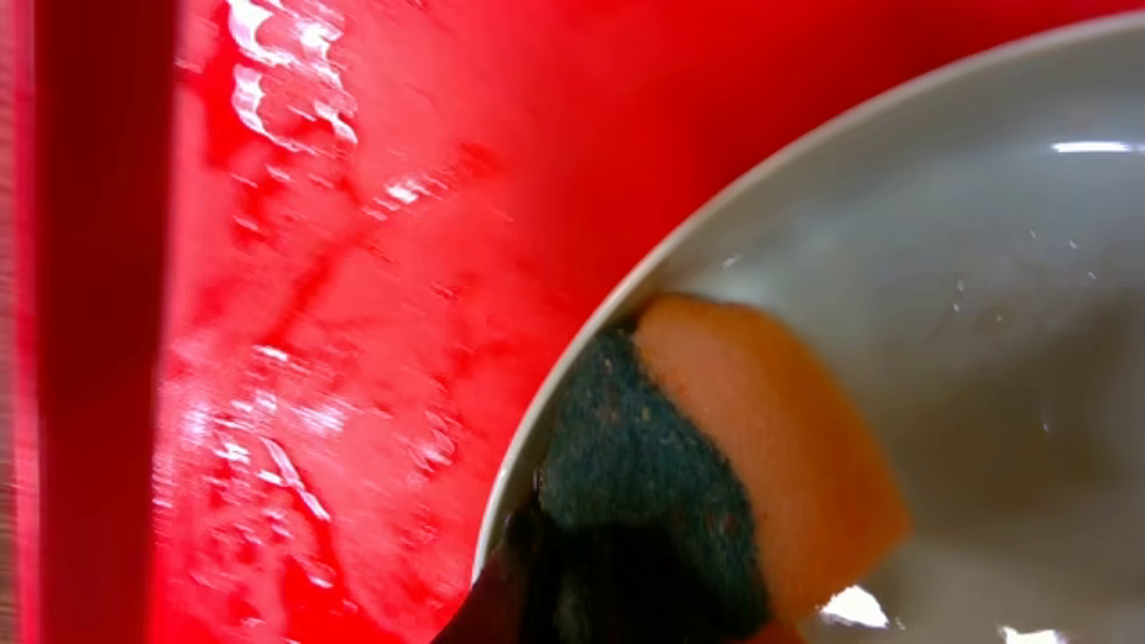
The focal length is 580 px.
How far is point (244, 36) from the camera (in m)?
0.090
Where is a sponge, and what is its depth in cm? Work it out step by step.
Location: (712, 449)
Edges: (591, 345), (837, 591)
Apparent size = √((837 − 591)² + (591 − 345)²) = 348 px
Actual size ≈ 5.1 cm
Depth = focal length × actual size ÷ apparent size = 580 × 5.1 ÷ 348 = 8.5 cm
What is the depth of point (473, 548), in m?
0.113
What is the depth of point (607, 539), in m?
0.078
